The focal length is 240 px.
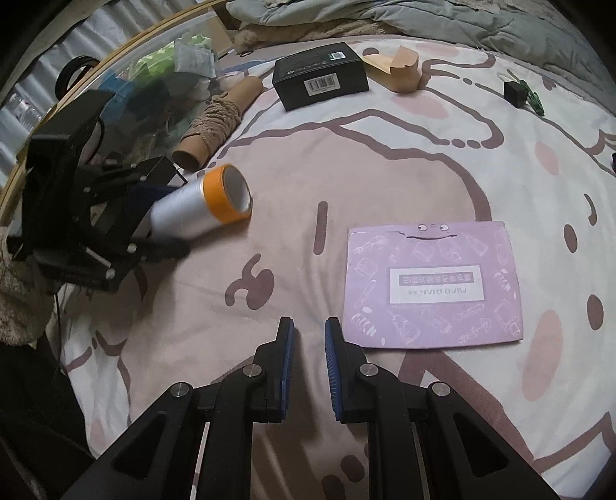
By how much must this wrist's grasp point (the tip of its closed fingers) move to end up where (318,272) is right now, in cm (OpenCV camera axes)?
(0.3, -3.2, 0.1)

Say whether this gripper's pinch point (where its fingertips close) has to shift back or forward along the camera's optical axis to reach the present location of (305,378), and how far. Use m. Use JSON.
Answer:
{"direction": "back", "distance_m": 0.023}

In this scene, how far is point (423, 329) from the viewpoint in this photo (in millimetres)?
99

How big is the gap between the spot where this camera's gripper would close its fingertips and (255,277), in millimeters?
46

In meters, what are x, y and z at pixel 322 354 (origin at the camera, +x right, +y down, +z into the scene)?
(0.006, 0.044, 0.109)

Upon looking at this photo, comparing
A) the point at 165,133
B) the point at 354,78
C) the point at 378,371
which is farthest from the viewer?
the point at 165,133

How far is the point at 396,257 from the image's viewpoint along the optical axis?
4.72 inches

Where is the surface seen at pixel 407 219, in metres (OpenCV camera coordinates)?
(0.057, -0.026, 0.129)

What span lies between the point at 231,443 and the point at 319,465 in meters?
0.07

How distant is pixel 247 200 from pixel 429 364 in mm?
158

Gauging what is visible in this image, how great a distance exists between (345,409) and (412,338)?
52mm

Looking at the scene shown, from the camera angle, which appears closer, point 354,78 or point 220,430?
point 220,430

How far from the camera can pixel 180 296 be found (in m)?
0.16

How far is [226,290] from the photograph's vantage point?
0.14 metres

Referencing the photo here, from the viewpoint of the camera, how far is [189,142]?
0.732 feet

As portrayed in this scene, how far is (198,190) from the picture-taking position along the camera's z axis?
14.3 centimetres

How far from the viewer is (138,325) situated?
0.16m

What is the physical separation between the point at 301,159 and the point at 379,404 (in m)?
0.18

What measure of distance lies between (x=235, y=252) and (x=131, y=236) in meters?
0.08

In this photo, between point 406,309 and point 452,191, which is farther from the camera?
point 452,191

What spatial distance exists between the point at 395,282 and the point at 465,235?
0.05m

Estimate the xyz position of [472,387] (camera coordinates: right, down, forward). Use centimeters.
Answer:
(7.4, 5.7, 7.9)

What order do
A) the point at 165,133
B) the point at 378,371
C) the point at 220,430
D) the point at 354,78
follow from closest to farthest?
the point at 220,430, the point at 378,371, the point at 354,78, the point at 165,133

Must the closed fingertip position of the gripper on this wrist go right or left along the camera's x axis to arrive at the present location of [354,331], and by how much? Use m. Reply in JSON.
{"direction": "right", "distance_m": 0.020}

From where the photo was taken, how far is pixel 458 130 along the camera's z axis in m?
0.15

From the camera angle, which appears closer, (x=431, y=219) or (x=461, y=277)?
(x=461, y=277)

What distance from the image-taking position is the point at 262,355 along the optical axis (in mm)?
89
